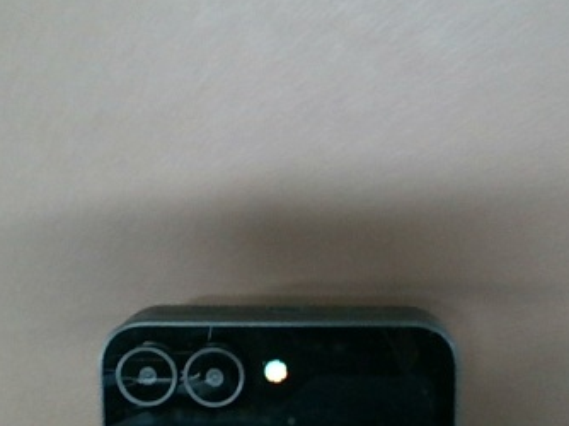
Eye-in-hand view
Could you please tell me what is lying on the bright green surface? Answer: The surface is actually a plain beige-grey rather than bright green, and a black phone-like device is in front of it.
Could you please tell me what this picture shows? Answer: It shows part of a black phone-like device with two ringed camera lenses and a bright white spot beside them, against a plain beige-grey surface.
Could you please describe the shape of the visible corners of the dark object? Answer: The visible corners are rounded.
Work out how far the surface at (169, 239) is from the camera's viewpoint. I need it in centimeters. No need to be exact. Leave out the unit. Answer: 16
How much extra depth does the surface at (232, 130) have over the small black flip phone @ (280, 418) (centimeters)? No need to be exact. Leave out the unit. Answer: 3
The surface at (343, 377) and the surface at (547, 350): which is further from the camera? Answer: surface at (547, 350)
